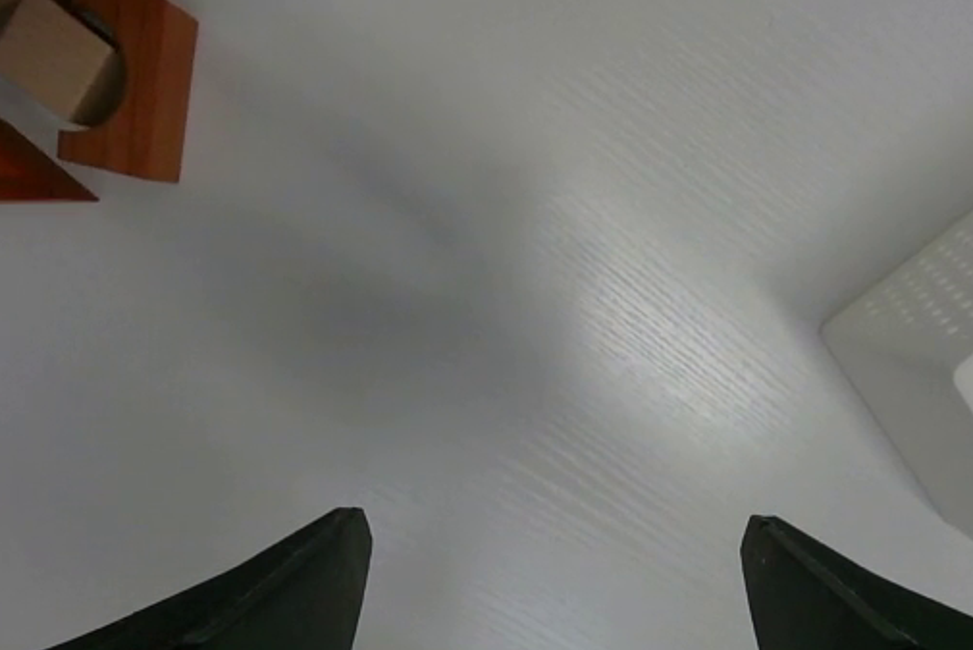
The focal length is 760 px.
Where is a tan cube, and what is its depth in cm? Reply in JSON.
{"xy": [51, 54], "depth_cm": 24.8}
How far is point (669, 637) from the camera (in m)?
0.355
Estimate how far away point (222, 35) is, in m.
0.276
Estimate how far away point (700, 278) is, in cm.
31.4
